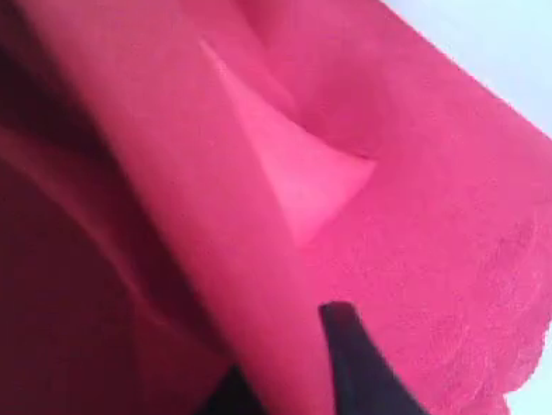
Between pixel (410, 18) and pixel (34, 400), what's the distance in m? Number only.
0.179
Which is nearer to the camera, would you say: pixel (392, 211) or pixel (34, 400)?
pixel (34, 400)
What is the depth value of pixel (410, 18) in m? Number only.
0.254
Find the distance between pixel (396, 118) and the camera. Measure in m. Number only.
0.239
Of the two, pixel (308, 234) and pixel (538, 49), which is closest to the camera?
pixel (308, 234)
